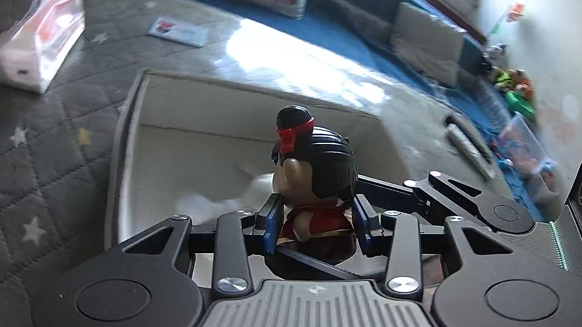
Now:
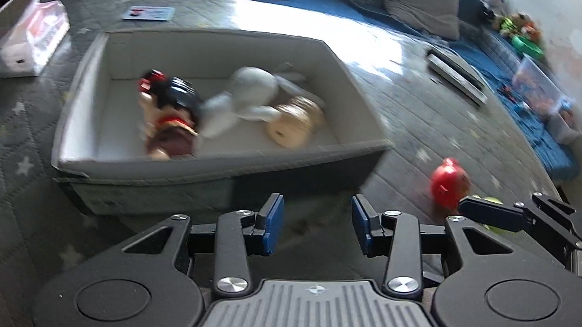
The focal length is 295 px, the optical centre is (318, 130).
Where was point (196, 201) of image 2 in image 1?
hidden
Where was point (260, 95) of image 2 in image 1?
hidden
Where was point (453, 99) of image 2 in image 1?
[466, 173]
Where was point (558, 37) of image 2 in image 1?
[550, 99]
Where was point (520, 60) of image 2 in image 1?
[511, 116]
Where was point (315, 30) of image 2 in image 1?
[350, 84]
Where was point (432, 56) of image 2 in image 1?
[452, 125]
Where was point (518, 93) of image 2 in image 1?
[504, 148]
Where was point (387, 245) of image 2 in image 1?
on the gripper
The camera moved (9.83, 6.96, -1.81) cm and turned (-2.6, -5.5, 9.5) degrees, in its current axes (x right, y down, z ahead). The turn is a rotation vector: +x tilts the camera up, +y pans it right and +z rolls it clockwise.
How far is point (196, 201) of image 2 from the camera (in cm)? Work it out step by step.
Same point in image 1: hidden, so can't triangulate
Estimated depth ≈ 20.6 cm
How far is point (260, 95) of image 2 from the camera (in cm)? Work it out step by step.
Same point in image 1: hidden, so can't triangulate
Estimated depth ≈ 29.5 cm
